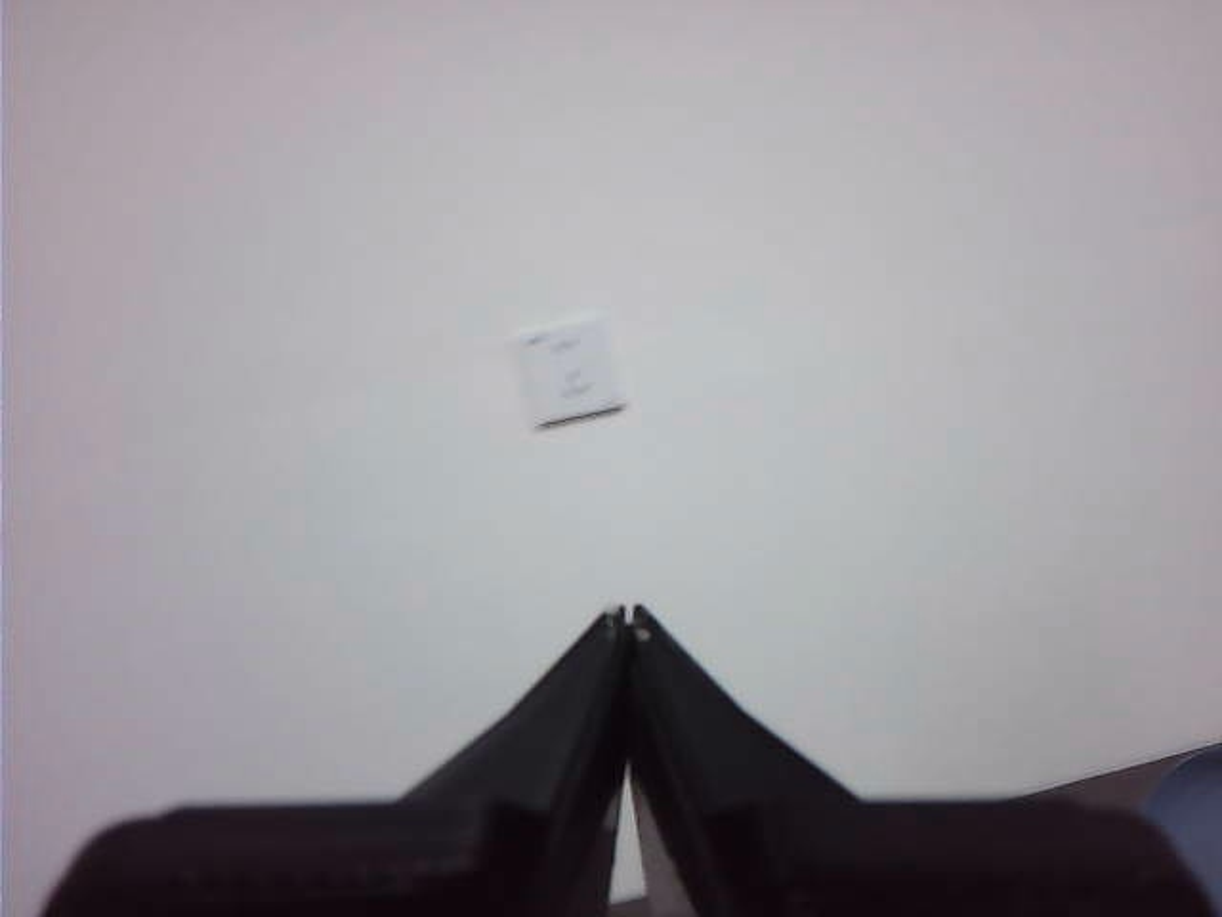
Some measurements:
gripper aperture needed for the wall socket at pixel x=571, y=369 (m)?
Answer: 0.098 m.
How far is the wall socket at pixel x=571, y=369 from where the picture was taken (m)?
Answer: 0.858 m.
